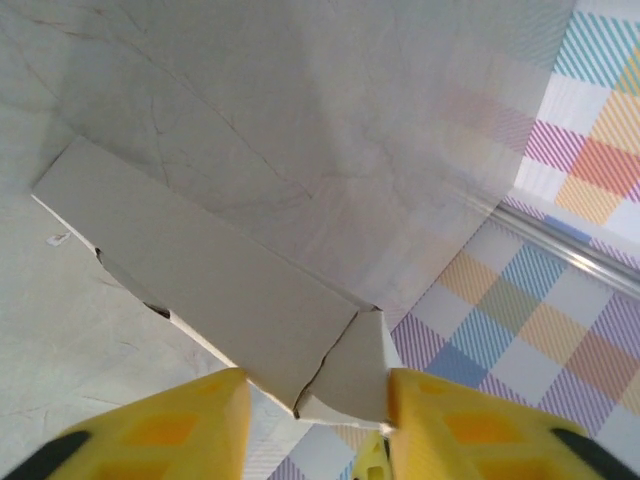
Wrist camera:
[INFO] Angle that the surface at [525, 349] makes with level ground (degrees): 90 degrees
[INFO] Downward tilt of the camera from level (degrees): 28 degrees
